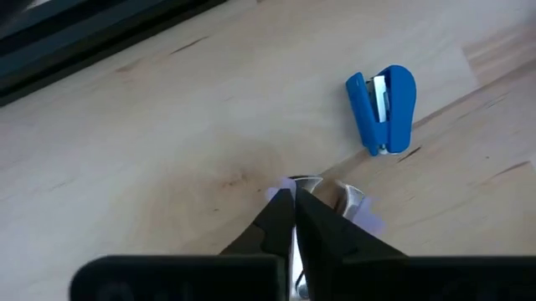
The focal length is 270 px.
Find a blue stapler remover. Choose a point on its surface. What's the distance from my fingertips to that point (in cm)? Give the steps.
Where the fingertips would meet: at (294, 200), depth: about 11.0 cm
Blue stapler remover: at (383, 97), depth: about 11.9 cm
Forward = object depth - fingertip depth = 11.9 - 11.0 = 0.9 cm
Right of the fingertips: about 4.0 cm
Down from the fingertips: about -4.4 cm
Distance = sqrt(forward^2 + right^2 + down^2) = sqrt(0.9^2 + 4.0^2 + (-4.4)^2) = 6.0 cm
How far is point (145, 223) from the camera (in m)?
0.124
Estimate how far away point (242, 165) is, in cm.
12.8
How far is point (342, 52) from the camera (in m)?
0.133
